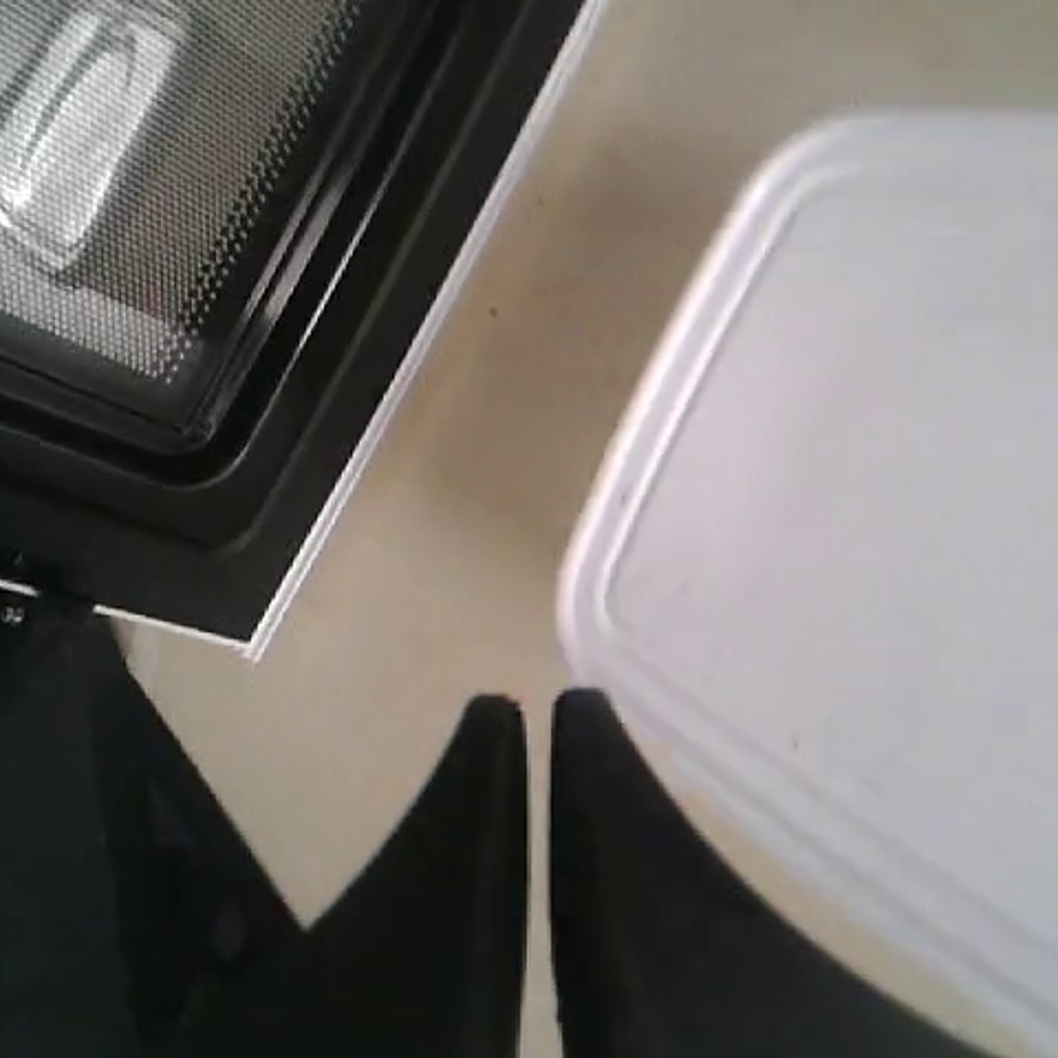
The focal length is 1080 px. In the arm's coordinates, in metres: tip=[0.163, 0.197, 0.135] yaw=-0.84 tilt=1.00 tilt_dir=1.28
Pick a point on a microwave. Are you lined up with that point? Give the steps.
Microwave: at (153, 243)
Going straight down, the gripper lands at: (974, 897)
Error right in the picture ≈ -0.176 m
Error up in the picture ≈ 0.182 m
Picture right, in the arm's axes = (cos(yaw), sin(yaw)) = (cos(-0.84), sin(-0.84)) = (0.667, -0.745)
Picture up, in the arm's axes = (-sin(yaw), cos(yaw)) = (0.745, 0.667)
Move = error right · picture right + error up · picture up = -0.176 · (0.667, -0.745) + 0.182 · (0.745, 0.667) = (0.018, 0.253) m
New position = tip + move = (0.163, 0.197) + (0.018, 0.253) = (0.181, 0.450) m
Length of the move = √(0.018² + 0.253²) = 0.254 m
Lined up (within 0.02 m)? 0.254 ≥ 0.02, so no
